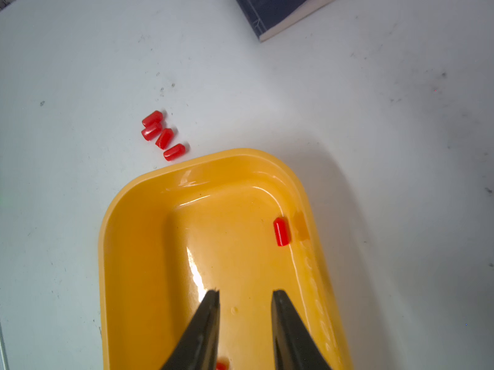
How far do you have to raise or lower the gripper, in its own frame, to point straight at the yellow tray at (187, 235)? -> Down 5.3 centimeters.
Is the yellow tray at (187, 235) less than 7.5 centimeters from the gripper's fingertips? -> No.
